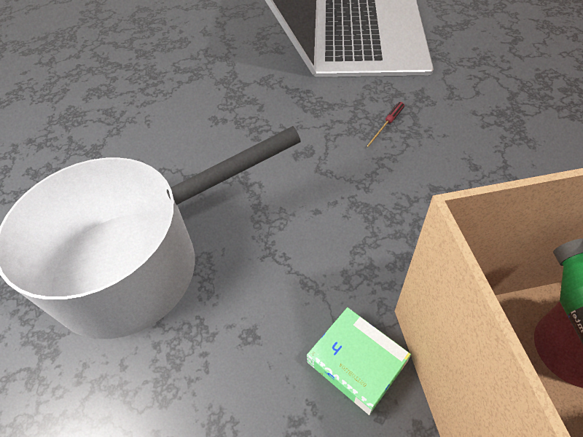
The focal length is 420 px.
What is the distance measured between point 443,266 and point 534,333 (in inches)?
9.04

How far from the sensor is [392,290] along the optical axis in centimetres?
53.1

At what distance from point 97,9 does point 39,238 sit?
73.9cm

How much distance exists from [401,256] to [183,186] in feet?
0.973

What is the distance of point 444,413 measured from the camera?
40.3 cm

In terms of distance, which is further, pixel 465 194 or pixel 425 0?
pixel 425 0

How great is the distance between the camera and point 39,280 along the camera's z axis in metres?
0.532

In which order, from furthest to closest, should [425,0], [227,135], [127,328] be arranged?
[425,0] > [227,135] > [127,328]

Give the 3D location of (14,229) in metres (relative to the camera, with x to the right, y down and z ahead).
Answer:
(-0.330, 0.013, 0.499)

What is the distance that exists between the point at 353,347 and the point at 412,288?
0.094 meters

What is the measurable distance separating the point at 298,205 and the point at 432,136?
26.2cm

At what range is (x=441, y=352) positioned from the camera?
38.4 cm

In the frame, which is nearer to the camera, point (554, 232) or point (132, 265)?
point (554, 232)

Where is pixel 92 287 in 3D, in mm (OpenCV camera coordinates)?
(-262, 91, 554)

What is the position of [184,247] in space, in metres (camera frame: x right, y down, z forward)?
(-0.133, 0.036, 0.524)

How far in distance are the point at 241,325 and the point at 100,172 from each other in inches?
10.80

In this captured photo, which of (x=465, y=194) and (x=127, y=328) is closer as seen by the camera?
(x=465, y=194)

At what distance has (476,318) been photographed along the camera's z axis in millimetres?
301

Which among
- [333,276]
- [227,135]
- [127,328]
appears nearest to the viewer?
[127,328]

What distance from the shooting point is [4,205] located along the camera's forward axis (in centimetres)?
65.5

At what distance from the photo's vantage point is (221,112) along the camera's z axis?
0.763 metres

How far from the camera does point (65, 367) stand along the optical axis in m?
0.495

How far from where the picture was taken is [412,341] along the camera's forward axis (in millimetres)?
464
